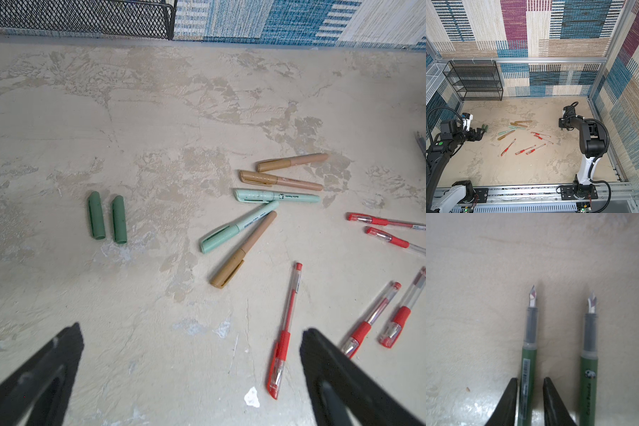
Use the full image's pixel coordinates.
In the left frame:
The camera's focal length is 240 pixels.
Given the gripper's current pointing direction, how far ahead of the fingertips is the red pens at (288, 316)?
5.6 inches
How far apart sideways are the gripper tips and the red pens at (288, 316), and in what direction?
4.8 inches to the right
